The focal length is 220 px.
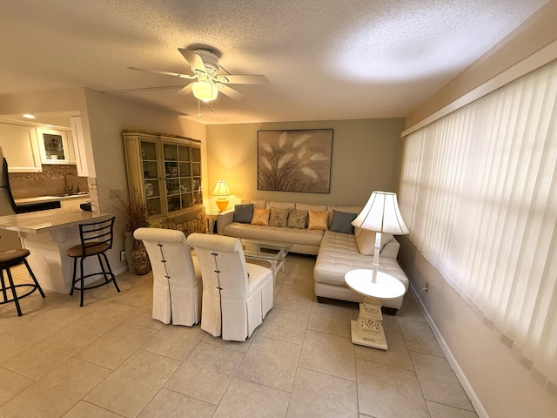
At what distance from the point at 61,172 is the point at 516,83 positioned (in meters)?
6.70

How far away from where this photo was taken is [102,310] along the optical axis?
7.95ft

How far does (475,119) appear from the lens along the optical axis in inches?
68.6

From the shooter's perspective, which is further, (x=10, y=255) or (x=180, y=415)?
(x=10, y=255)

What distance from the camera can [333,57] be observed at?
5.95 ft

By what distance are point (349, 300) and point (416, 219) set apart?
4.43ft

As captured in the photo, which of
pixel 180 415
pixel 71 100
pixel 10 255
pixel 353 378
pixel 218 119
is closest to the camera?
pixel 180 415

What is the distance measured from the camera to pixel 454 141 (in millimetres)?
2039

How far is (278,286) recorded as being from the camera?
119 inches

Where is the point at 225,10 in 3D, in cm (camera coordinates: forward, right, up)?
(129, -30, 114)

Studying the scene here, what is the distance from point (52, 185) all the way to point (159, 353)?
15.2ft

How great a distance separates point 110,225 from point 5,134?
294 centimetres

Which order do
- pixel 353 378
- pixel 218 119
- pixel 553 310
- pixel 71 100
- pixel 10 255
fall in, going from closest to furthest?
pixel 553 310
pixel 353 378
pixel 10 255
pixel 71 100
pixel 218 119

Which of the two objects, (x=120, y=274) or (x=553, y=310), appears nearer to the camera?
(x=553, y=310)

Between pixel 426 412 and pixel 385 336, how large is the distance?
2.21ft

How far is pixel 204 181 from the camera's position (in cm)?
502

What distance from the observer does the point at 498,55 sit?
155 cm

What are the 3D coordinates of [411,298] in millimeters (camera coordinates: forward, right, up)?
(2781, 1642, -1104)

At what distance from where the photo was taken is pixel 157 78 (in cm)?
233

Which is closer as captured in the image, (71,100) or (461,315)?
(461,315)

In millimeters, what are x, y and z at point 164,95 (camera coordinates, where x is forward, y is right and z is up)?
(2924, -1477, 1477)

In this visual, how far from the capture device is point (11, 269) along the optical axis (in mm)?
3273

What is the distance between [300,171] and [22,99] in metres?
4.17
